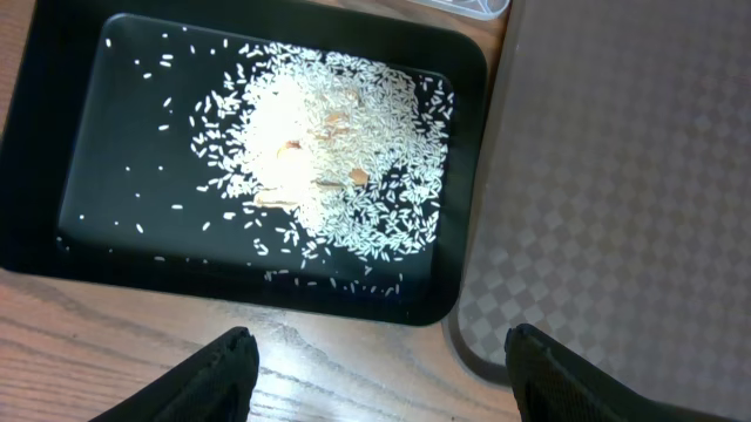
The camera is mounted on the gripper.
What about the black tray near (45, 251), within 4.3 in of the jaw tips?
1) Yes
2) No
2) No

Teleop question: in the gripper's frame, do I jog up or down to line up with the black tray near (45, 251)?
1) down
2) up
1) down

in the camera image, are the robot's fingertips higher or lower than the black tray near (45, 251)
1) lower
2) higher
1) lower

